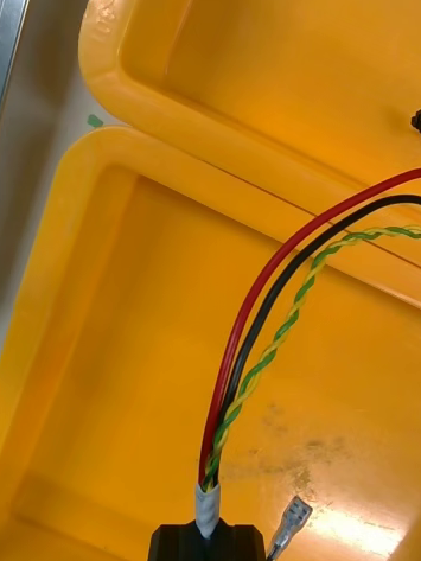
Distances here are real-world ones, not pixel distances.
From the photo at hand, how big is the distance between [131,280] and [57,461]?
14.2 centimetres

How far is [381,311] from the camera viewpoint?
0.854 ft

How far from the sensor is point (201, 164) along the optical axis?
0.602ft

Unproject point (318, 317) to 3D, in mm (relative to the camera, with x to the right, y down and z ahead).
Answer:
(61, 21, 264)

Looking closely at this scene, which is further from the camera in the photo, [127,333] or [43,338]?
[127,333]

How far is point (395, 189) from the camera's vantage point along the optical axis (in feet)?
0.785

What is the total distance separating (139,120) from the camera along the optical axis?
0.593ft

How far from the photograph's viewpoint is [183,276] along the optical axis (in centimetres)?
26.5

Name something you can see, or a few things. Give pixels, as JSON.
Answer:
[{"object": "cable", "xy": [221, 431]}]

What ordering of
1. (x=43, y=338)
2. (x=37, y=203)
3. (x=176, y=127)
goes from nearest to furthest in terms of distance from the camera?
(x=176, y=127)
(x=43, y=338)
(x=37, y=203)

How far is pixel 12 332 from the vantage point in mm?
211

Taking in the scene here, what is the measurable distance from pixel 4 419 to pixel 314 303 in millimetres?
173

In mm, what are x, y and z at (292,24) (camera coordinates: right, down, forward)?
(38, -119, 225)

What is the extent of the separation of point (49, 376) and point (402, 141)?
229 mm

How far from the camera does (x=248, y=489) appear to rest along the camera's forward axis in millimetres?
301

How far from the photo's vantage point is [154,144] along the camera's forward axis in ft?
0.599

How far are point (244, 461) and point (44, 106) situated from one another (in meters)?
0.239

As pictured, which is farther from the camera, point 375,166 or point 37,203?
point 37,203
